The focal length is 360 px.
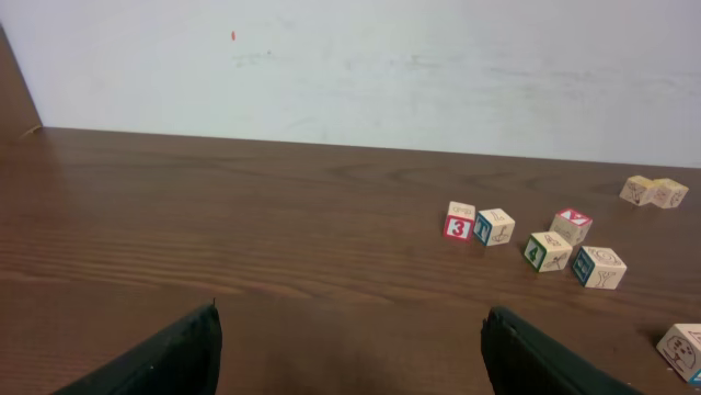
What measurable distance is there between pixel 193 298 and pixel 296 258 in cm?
10.2

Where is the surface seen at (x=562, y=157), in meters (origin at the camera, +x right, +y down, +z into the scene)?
(0.369, -0.072, 0.624)

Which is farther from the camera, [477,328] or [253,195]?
[253,195]

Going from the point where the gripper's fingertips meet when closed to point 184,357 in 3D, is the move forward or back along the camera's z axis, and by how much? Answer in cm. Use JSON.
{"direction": "back", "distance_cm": 2.0}

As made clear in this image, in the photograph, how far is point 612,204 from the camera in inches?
19.47

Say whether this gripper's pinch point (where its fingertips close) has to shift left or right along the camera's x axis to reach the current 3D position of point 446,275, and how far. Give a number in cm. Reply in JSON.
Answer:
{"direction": "right", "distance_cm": 9.4}

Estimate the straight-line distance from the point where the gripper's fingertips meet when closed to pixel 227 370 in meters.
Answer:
0.204

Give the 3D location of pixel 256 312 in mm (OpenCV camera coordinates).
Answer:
(-82, 97, 302)

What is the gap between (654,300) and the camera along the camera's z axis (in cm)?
33.9

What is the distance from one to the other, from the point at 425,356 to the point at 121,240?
1.085ft

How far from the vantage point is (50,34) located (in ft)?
1.853

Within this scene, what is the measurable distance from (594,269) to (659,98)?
413 mm

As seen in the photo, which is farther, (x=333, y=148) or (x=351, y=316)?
(x=333, y=148)

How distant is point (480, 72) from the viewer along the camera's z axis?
559mm

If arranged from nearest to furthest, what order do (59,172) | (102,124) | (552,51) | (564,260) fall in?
(564,260) → (59,172) → (552,51) → (102,124)

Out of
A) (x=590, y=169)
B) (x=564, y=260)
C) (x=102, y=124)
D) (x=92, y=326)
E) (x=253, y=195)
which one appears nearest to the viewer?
(x=92, y=326)

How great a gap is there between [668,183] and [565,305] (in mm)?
317

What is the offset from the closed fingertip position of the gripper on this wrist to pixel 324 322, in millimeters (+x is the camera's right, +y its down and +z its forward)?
(-23, 70, 202)

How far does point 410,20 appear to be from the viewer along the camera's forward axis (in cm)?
52.6

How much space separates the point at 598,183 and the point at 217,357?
621 millimetres

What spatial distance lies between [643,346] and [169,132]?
2.331 feet

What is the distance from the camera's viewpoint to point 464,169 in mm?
568

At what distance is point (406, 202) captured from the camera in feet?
1.551

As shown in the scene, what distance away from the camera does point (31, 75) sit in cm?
60.1

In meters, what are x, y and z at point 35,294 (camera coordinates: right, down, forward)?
(-0.279, 0.085, 0.309)

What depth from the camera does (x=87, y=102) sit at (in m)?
0.620

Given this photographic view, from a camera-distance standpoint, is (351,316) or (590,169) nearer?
(351,316)
